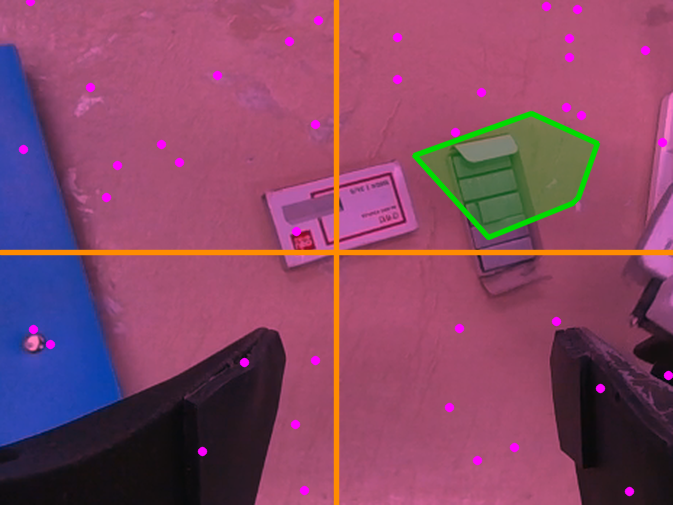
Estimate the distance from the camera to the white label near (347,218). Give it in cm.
Approximately 30.8 centimetres.
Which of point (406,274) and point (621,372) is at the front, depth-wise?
Point (621,372).
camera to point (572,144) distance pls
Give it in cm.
Approximately 35.7 centimetres.
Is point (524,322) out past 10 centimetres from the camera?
Yes.
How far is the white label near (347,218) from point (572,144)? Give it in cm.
Approximately 15.2 centimetres.
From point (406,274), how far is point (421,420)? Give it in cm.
Approximately 7.6 centimetres.
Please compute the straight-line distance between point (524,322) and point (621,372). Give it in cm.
Approximately 24.3 centimetres.
